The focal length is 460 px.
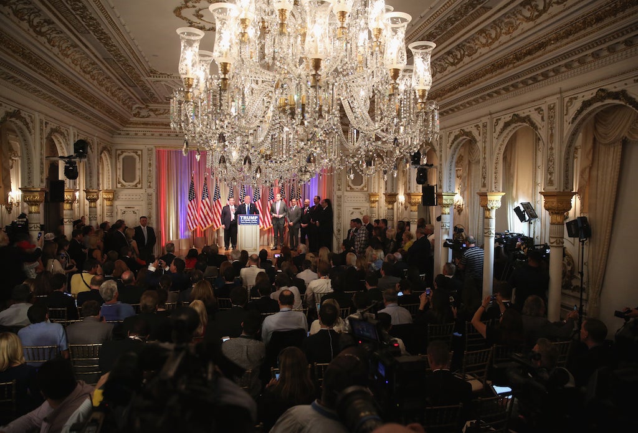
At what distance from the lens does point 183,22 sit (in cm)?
747

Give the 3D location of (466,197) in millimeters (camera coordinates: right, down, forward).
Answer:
(4417, -577, 13750)

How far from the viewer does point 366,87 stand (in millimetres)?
6746

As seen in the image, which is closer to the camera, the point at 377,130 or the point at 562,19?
the point at 562,19

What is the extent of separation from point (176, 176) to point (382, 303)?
13703mm

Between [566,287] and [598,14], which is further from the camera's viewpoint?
[566,287]

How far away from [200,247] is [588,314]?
1163 centimetres

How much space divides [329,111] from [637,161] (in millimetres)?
5025

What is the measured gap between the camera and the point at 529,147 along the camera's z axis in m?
11.4

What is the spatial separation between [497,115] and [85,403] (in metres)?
8.32

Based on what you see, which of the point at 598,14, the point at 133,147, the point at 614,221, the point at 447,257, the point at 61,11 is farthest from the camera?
the point at 133,147

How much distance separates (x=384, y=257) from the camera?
32.1 feet

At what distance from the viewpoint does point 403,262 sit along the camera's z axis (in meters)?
8.92

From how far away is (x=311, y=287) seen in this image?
21.9 feet

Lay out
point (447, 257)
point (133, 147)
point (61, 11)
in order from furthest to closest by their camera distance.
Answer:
point (133, 147)
point (447, 257)
point (61, 11)

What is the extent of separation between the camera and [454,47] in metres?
7.91

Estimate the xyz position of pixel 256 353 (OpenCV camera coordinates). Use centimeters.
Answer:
(-53, 115, 387)

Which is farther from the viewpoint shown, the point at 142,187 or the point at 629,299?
the point at 142,187

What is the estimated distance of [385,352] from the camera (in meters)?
2.22

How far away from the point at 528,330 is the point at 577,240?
518 centimetres

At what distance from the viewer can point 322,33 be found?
4789mm

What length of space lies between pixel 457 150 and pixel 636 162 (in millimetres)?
3806

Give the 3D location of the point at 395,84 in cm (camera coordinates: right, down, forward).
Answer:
(95, -162, 566)
